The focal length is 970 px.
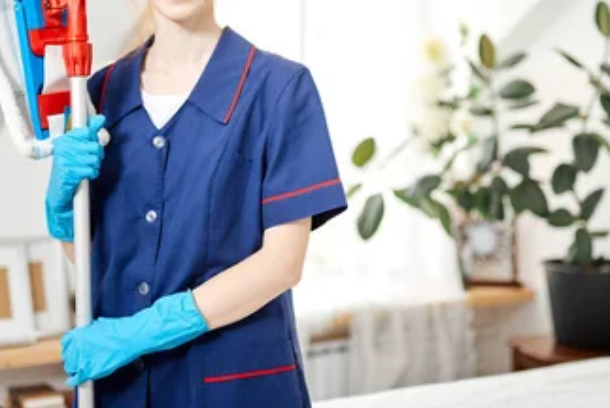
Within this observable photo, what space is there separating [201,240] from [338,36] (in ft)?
7.91

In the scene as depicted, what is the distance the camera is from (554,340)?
3.03 m

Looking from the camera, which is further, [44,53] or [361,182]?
[361,182]

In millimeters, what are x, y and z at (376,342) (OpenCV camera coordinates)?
(241, 462, 3275)

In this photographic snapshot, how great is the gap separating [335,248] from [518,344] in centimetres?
80

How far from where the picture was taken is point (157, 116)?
1224mm

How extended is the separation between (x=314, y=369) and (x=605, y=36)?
1425 millimetres

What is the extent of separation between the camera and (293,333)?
4.17 feet

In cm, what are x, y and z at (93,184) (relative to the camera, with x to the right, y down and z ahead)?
(-27, -3, 123)

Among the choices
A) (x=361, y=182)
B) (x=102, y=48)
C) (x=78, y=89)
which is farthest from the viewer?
(x=361, y=182)

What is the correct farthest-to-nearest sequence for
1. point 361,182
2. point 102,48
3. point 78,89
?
point 361,182 > point 102,48 > point 78,89

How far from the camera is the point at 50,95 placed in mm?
1176

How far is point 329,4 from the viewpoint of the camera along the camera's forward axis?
345 centimetres

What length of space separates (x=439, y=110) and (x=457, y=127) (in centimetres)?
27

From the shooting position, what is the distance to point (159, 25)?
124 centimetres

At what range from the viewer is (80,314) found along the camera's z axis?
3.80 feet

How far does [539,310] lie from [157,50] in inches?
102

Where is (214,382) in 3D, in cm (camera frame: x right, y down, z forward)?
(-11, 21, 115)

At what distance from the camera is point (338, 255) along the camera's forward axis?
3550 mm

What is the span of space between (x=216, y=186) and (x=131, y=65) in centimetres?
23

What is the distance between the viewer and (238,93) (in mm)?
1181

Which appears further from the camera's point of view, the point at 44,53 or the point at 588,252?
the point at 588,252

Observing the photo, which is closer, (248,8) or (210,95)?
(210,95)
